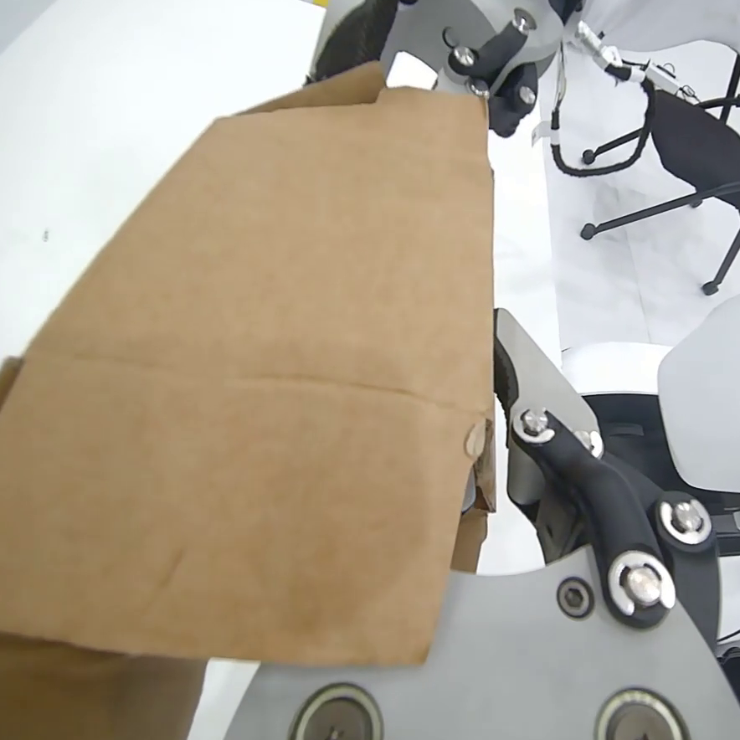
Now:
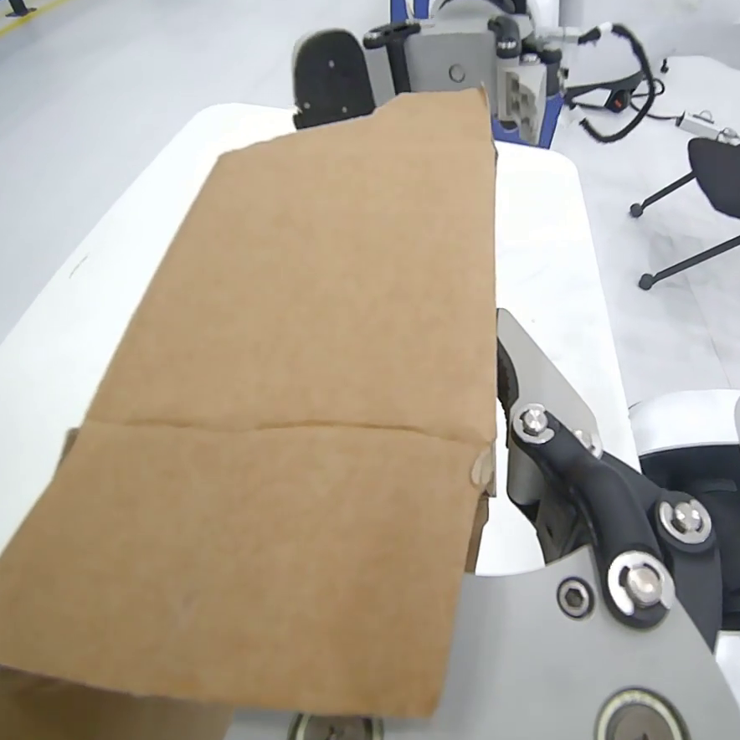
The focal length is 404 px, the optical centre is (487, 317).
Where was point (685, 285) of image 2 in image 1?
[623, 239]
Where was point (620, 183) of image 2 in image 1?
[577, 125]
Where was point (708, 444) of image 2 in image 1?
[628, 392]
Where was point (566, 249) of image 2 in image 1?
[519, 189]
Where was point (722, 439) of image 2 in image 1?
[642, 390]
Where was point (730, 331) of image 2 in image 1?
[658, 288]
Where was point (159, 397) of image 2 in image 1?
moved
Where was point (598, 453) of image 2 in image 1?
on the gripper
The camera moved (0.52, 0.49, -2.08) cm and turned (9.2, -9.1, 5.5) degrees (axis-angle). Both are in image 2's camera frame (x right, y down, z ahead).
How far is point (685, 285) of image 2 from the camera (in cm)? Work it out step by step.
Match in image 1: (623, 239)
Lens distortion: small
With the camera's turn undone = (623, 239) rotated by (-9.2, 9.1, -5.5) degrees = (690, 285)
Disparity in x = 690 - 685 = 5 px, too small to triangulate
Depth by eye ≈ 156.2 cm
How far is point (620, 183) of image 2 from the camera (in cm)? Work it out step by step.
Match in image 1: (577, 125)
Lens distortion: small
With the camera's turn undone = (577, 125) rotated by (-9.2, 9.1, -5.5) degrees = (623, 183)
Disparity in x = 623 - 620 = 3 px, too small to triangulate
Depth by eye ≈ 192.4 cm
